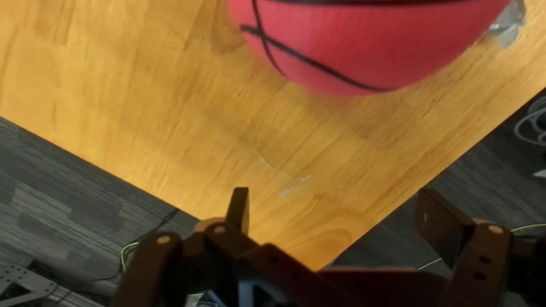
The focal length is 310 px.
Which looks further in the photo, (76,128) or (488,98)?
(76,128)

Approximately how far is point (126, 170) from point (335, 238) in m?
0.20

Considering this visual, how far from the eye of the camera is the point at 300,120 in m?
0.24

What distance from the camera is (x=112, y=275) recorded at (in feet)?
5.49

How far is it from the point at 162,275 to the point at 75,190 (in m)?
1.54

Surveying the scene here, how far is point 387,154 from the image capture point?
0.24m

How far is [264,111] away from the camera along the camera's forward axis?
0.24m

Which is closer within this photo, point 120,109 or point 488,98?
point 488,98

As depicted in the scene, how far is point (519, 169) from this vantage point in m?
1.04

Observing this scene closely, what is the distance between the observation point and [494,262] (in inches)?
3.56

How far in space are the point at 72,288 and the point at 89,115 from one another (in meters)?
1.99

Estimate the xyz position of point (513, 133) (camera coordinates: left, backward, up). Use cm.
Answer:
(-74.7, -97.9, 7.0)

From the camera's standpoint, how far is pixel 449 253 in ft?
0.43

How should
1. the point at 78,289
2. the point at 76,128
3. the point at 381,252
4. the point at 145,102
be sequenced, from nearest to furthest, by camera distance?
1. the point at 145,102
2. the point at 76,128
3. the point at 381,252
4. the point at 78,289

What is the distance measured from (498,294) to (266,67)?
181 mm

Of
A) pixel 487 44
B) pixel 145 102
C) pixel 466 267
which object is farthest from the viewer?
pixel 145 102

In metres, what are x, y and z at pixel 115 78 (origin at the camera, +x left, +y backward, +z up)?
(0.121, -0.239, 0.059)

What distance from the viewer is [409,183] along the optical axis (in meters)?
0.25

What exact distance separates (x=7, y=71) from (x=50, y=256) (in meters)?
1.81

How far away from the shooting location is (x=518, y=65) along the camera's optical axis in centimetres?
19.5

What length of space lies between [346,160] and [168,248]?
0.575 feet

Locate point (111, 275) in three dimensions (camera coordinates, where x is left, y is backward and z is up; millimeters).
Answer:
(874, -1675, -642)
